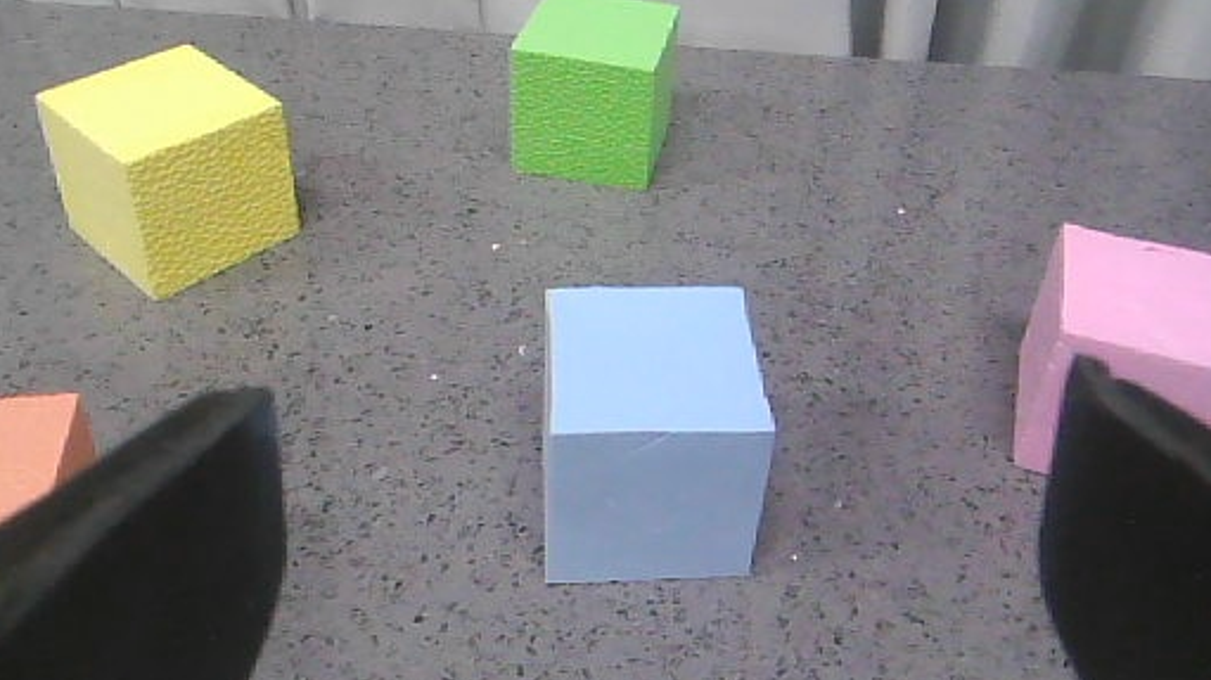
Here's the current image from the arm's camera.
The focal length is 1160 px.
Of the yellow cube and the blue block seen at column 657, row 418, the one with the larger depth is the yellow cube.
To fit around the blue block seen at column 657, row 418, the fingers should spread 6 centimetres.
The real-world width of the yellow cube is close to 9 centimetres.
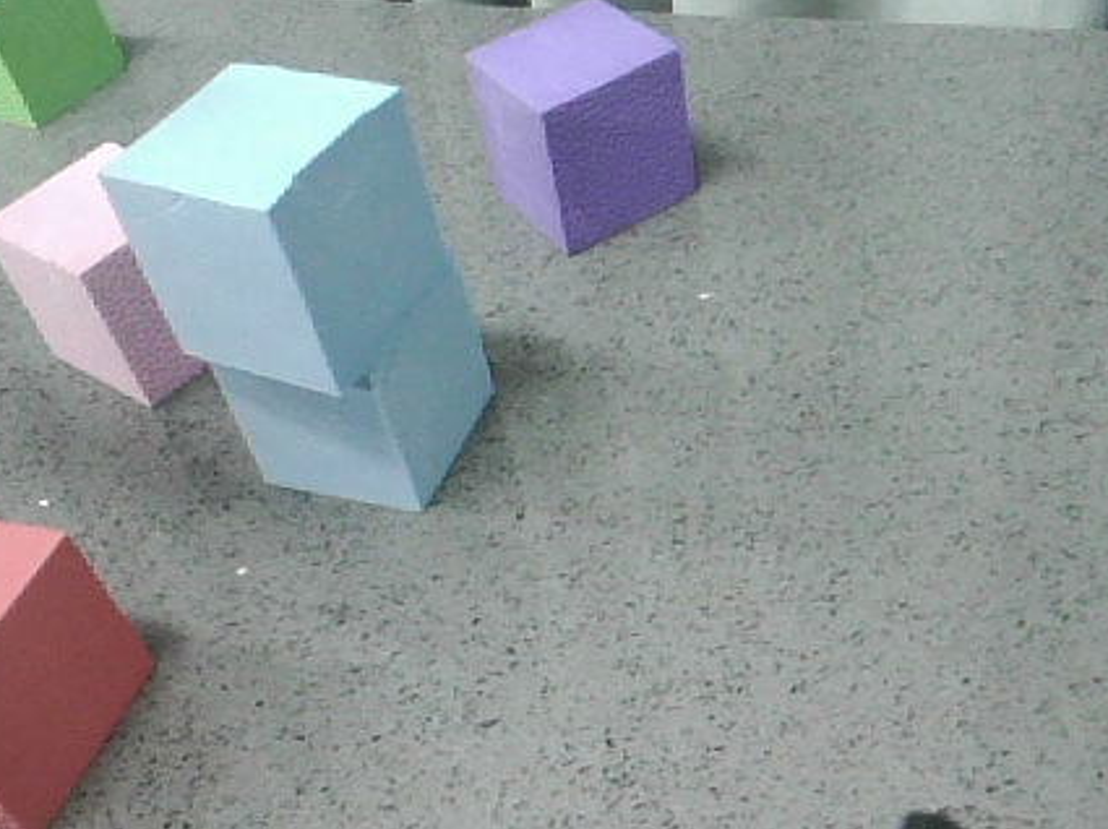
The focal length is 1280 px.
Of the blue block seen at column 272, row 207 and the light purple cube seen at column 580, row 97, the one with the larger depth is the light purple cube.
